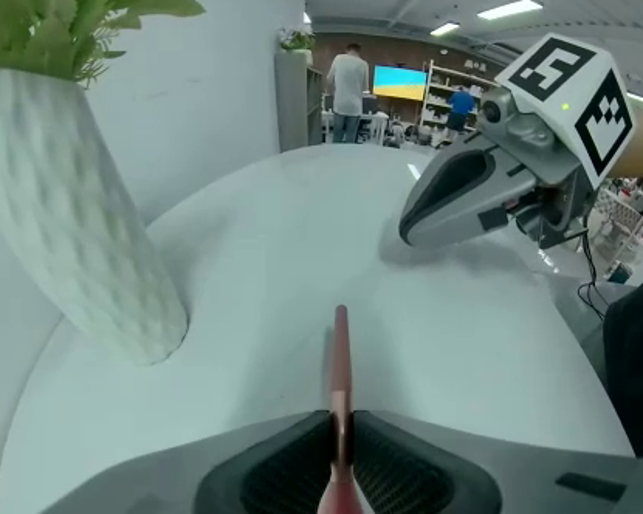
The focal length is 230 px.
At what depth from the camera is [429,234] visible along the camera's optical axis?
16.6cm

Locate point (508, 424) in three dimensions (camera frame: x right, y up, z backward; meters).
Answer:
(0.127, -0.108, -0.104)

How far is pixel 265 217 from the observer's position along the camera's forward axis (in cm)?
29.8

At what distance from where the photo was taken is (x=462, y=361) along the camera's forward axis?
14.4 cm

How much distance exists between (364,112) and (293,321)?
3.76 meters

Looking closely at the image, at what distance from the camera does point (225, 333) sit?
0.545 feet

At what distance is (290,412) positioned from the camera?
0.399 ft

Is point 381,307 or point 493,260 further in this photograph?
point 493,260

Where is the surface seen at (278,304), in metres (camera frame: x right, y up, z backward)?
(-0.036, -0.038, -0.189)

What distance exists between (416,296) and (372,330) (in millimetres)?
57

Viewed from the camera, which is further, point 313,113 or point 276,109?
point 313,113

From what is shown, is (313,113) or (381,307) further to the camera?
(313,113)

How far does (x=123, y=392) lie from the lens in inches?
4.86

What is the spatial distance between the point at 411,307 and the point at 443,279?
0.184 feet

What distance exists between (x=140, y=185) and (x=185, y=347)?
0.27 metres

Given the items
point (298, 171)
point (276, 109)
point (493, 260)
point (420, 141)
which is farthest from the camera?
point (420, 141)

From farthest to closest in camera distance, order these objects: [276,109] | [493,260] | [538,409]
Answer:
[276,109] → [493,260] → [538,409]

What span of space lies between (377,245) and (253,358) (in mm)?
170

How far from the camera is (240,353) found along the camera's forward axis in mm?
153

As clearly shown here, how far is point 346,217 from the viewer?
0.974 ft

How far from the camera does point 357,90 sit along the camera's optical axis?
2.51m

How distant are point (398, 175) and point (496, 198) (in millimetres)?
317

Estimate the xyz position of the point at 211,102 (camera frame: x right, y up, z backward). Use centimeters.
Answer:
(-24.5, 35.2, -47.1)
